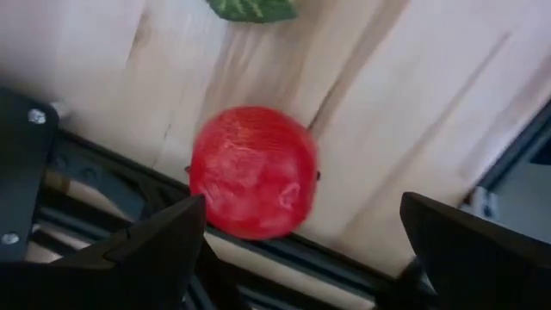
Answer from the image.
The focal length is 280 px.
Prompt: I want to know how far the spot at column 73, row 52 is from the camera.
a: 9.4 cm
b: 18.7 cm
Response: b: 18.7 cm

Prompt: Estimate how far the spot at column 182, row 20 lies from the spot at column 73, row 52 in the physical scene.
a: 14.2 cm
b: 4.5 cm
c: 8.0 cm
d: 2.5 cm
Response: c: 8.0 cm

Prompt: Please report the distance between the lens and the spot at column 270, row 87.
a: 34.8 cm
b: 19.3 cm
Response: b: 19.3 cm

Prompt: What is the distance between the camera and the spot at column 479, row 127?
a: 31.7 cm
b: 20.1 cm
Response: b: 20.1 cm

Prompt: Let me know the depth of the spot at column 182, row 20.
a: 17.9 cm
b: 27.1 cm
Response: a: 17.9 cm

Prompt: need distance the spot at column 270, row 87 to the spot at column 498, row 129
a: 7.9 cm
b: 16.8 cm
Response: b: 16.8 cm

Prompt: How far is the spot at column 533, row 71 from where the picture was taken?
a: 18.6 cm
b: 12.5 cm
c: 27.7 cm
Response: a: 18.6 cm

